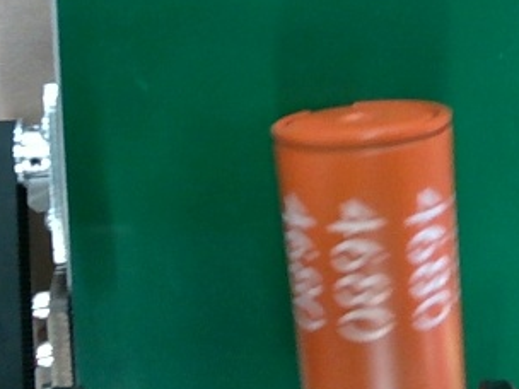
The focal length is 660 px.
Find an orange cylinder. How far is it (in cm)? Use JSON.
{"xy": [366, 174], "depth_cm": 15.2}
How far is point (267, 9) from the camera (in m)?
0.175
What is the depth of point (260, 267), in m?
0.190
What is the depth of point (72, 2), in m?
0.161
